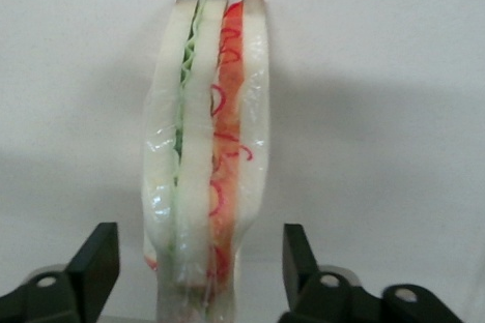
Need to align with the sandwich at <206, 156>: what's my horizontal and vertical correction?
=> 2 millimetres to the right, then 37 millimetres up.
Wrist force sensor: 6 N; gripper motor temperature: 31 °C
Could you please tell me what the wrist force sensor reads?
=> It reads 6 N.
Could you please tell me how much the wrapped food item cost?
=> Sorry, the photo can't tell.
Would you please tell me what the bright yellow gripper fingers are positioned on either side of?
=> The gripper fingers are actually black, and they are on either side of a wrapped item with white, green and orange-red layers.
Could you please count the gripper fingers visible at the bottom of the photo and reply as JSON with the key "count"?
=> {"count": 2}
